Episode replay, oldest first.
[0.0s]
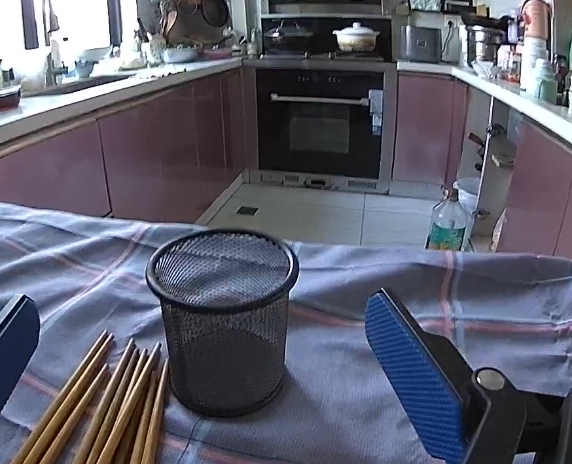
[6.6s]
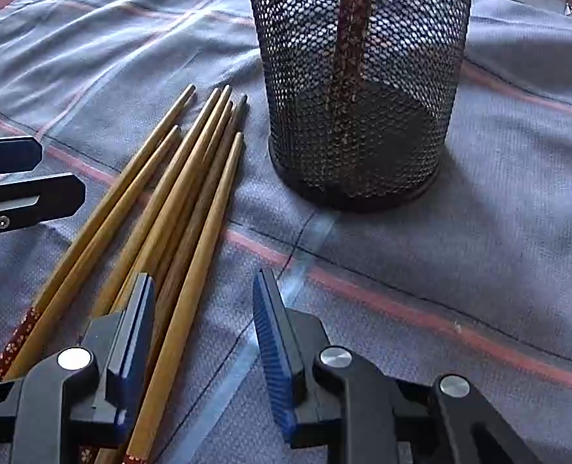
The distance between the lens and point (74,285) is 0.14 meters.
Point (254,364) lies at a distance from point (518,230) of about 0.12 meters.
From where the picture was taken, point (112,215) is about 0.16 meters away.
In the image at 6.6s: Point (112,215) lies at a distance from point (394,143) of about 0.12 meters.
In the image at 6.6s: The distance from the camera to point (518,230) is 0.15 meters.
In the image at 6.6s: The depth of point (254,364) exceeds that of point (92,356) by 0.06 meters.
